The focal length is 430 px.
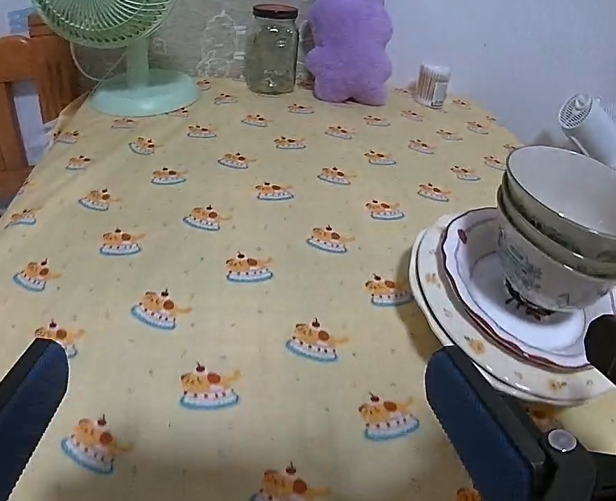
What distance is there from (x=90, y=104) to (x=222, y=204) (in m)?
0.344

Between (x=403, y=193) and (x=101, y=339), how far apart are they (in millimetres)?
343

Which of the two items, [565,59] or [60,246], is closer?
[60,246]

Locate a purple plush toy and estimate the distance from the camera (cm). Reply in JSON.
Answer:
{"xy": [348, 38], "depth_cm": 61.0}

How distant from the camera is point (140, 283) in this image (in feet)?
1.045

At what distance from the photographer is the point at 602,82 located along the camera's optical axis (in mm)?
818

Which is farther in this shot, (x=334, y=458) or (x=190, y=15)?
(x=190, y=15)

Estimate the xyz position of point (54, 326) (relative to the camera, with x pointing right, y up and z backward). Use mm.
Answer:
(-182, -59, -271)

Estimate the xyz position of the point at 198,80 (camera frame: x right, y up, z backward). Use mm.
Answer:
(-184, 293, -682)

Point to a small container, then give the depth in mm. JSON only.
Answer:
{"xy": [433, 83], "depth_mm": 682}

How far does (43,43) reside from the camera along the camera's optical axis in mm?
571

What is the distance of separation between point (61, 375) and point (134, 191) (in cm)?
35.1

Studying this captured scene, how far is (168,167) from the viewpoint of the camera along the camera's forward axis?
0.455 metres

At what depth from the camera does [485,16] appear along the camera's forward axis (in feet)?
2.297

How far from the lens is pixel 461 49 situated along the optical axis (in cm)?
73.9

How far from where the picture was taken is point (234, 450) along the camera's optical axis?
0.229 m

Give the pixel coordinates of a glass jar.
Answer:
[274, 49]

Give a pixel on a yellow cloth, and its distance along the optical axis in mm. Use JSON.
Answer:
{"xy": [211, 186], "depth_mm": 435}

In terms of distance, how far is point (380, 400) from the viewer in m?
0.269

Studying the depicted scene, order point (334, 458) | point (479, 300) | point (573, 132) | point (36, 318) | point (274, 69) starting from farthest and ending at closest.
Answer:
point (573, 132)
point (274, 69)
point (479, 300)
point (36, 318)
point (334, 458)

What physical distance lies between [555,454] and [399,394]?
214mm
